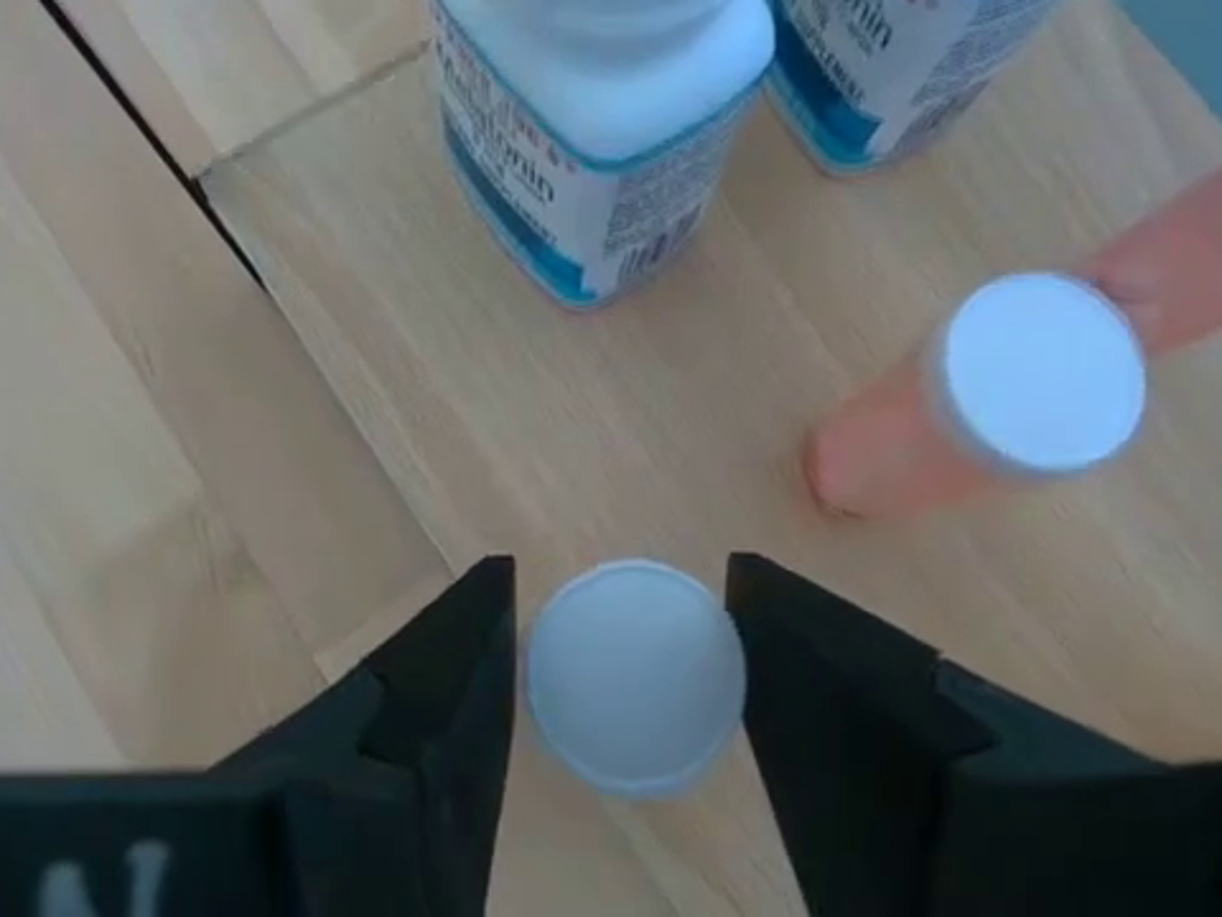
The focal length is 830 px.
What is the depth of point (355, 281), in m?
0.170
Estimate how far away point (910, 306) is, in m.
0.172
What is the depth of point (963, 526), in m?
0.162
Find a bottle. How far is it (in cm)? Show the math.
Location: (1011, 403)
Edge pixels: (951, 318), (990, 481)
Apparent size = √((990 - 951)² + (481 - 318)²) = 168 px
Physical size ≈ 2.2 cm
Depth = focal length × physical size / apparent size = 830 × 2.2 / 168 = 10.9 cm
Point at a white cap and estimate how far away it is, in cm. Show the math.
Location: (635, 640)
Edge pixels: (636, 561), (636, 796)
Apparent size = 796 - 561 = 235 px
Physical size ≈ 2.6 cm
Depth = focal length × physical size / apparent size = 830 × 2.6 / 235 = 9.2 cm
